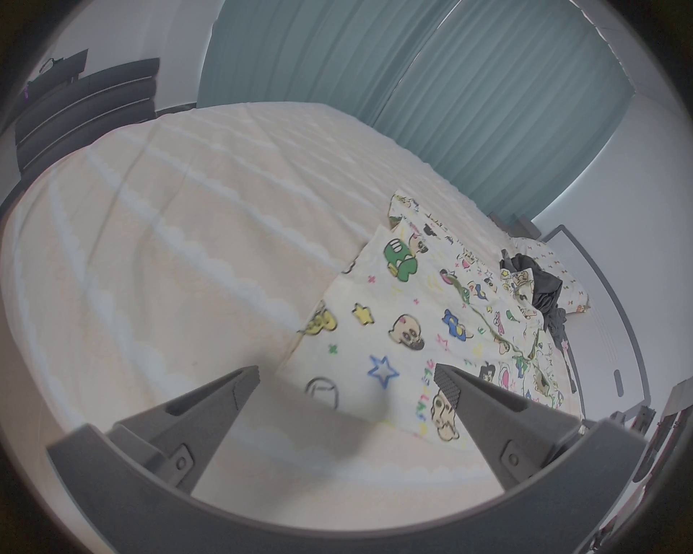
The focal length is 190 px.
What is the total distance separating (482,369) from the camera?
18.1cm

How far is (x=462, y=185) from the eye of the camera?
1.306 metres

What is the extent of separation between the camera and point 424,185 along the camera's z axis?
1.959 feet

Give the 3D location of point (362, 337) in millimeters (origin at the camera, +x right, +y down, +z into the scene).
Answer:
(13, 48, 146)

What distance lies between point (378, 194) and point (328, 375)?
32.5 centimetres

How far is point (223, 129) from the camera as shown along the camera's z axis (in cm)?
25.6

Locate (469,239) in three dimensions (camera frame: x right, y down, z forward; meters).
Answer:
(0.371, -0.113, 0.490)

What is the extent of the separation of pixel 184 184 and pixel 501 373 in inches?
18.36

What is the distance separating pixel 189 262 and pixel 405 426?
207mm

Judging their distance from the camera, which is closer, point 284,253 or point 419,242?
point 284,253

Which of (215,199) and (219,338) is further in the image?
(215,199)

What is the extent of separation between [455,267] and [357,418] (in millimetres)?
311

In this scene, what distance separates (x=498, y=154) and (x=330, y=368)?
182.4cm

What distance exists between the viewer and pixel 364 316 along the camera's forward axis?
157mm

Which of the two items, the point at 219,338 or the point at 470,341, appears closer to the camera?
the point at 219,338

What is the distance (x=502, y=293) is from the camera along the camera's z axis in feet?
1.202

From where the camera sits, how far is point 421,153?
3.962ft

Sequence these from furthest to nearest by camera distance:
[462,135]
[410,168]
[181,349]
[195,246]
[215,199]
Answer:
[462,135], [410,168], [215,199], [195,246], [181,349]

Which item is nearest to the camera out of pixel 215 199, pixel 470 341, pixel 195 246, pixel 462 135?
pixel 195 246

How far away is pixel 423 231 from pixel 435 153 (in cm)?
132.2

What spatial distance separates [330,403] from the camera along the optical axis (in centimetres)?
10.8

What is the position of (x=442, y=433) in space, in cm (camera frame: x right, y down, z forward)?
(8.5, 13.8, 12.2)

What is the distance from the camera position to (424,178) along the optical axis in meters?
0.676
